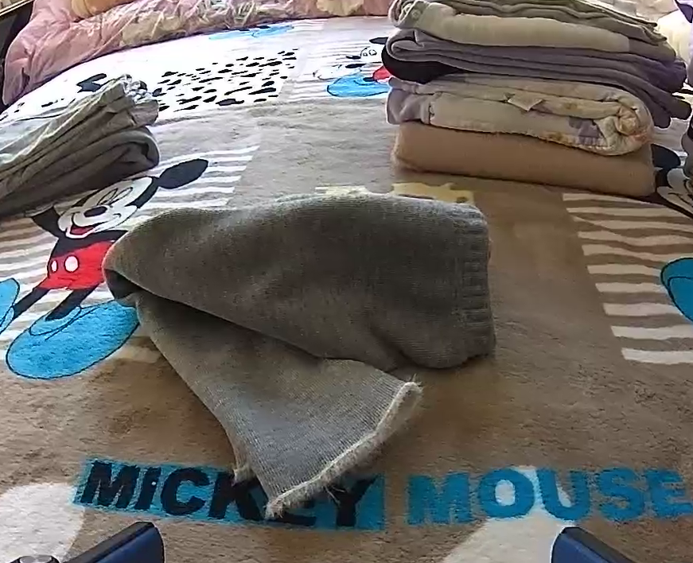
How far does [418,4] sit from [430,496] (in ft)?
1.309

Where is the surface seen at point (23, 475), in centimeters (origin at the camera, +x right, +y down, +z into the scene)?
(-19.9, 11.0, 30.9)

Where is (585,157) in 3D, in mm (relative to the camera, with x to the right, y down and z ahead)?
(212, -118, 499)

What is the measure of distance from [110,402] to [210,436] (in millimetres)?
79

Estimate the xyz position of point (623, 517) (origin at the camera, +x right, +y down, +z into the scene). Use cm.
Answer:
(13.7, 11.1, 25.1)

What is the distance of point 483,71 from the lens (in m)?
0.500

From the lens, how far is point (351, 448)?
0.280m

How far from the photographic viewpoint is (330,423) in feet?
0.974

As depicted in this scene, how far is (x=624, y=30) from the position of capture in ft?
1.481

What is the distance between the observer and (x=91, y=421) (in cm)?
33.9

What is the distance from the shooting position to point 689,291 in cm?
38.1

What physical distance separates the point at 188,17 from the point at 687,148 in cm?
114.0

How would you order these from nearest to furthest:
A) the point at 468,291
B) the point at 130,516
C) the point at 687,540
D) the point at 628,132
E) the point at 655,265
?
the point at 687,540, the point at 130,516, the point at 468,291, the point at 655,265, the point at 628,132

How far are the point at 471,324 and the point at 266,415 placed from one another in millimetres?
128

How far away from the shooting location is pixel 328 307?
1.135 feet

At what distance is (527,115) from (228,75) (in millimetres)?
596

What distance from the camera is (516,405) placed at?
0.317 metres

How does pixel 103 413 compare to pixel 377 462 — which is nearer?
pixel 377 462

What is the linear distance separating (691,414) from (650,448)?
4.1 centimetres

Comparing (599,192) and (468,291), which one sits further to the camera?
(599,192)

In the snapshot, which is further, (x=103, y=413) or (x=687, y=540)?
(x=103, y=413)

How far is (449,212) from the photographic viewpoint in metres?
0.338

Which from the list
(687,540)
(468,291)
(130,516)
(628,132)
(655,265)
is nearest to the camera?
(687,540)
